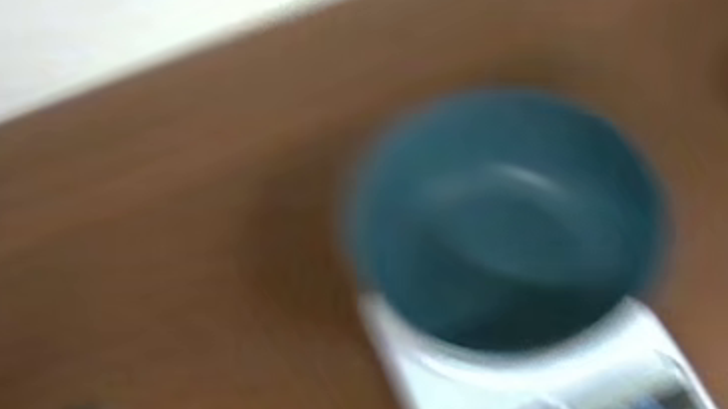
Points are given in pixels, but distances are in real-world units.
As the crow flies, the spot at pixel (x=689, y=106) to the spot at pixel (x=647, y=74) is 43mm.
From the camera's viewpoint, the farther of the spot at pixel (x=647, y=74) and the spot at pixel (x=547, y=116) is the spot at pixel (x=647, y=74).
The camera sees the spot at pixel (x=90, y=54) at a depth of 575mm.
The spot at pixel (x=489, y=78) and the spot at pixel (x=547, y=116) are 156mm apart.
